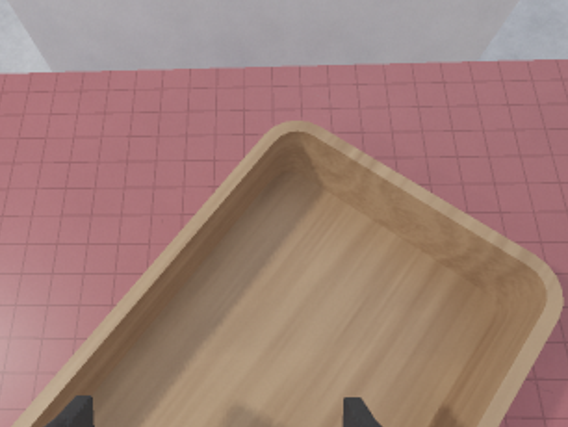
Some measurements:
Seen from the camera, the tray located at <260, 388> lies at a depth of 18.9 cm.
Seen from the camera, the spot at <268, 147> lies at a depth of 20.4 cm.
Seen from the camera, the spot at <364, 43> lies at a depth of 66.0 cm.
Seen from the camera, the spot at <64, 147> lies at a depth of 24.4 cm.
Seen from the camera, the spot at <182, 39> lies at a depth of 62.0 cm.
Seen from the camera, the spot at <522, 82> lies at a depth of 29.0 cm.
